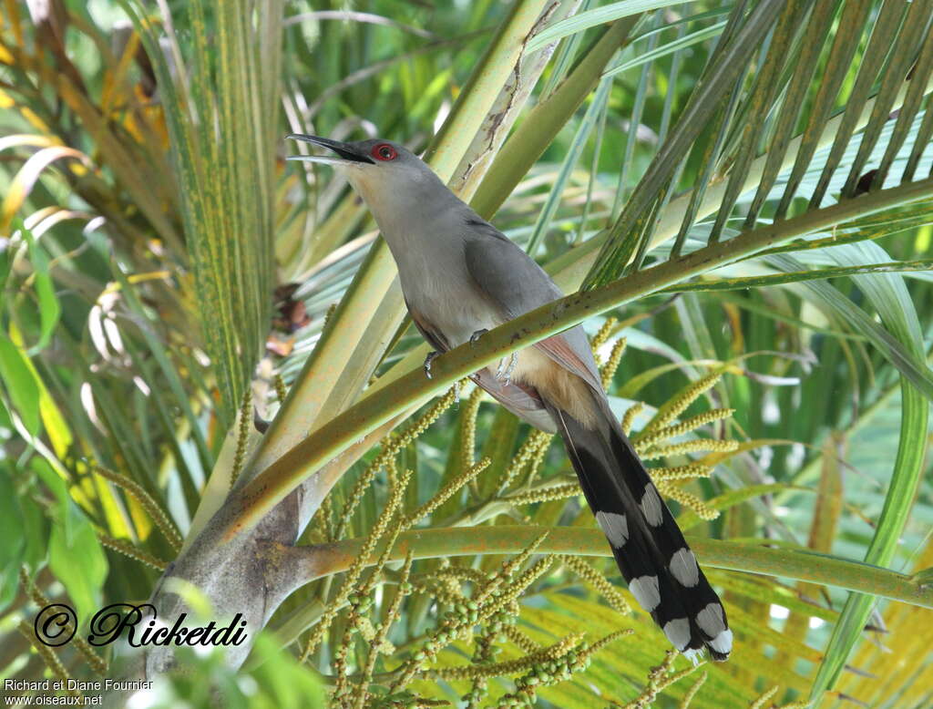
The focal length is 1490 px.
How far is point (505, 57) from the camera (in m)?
0.77
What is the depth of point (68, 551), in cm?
53.1
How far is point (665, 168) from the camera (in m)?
0.65
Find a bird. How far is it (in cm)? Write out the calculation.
Location: (537, 376)
Opposite edges: (364, 141), (727, 656)
Size in pixels = sqrt((727 - 364)^2 + (656 - 141)^2) = 630 px
Actual size: about 37.5 cm
Depth = focal length * actual size / size in pixels = 1490 * 37.5 / 630 = 88.7 cm
